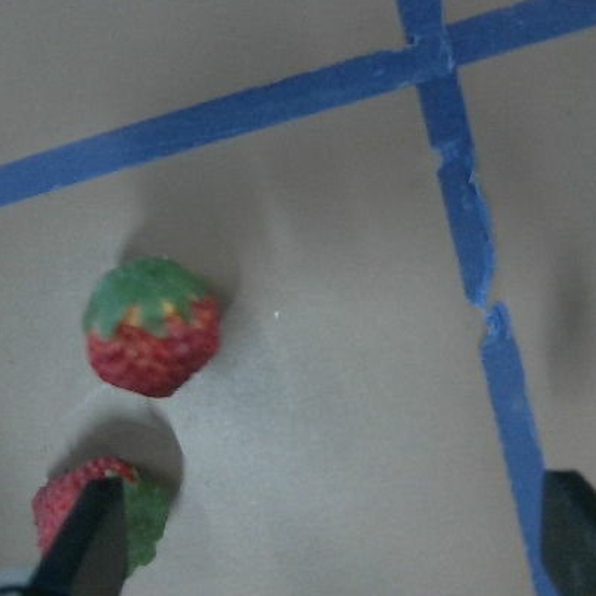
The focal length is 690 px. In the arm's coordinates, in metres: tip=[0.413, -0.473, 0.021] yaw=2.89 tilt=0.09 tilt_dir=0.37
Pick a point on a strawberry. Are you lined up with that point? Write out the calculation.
Strawberry: at (151, 316)
Going straight down, the gripper lands at: (329, 444)
Gap right in the image ≈ -0.042 m
Gap up in the image ≈ 0.041 m
Image right, in the arm's axes = (cos(yaw), sin(yaw)) = (cos(2.89), sin(2.89)) = (-0.969, 0.249)
Image up, in the arm's axes = (-sin(yaw), cos(yaw)) = (-0.249, -0.969)
Move = gap right × image right + gap up × image up = -0.042 × (-0.969, 0.249) + 0.041 × (-0.249, -0.969) = (0.030, -0.050) m
Target = tip + move = (0.413, -0.473) + (0.030, -0.050) = (0.443, -0.523) m
Length of the move = √(0.030² + (-0.050)²) = 0.058 m
Lined up (within 0.02 m)? 0.058 ≥ 0.02, so no
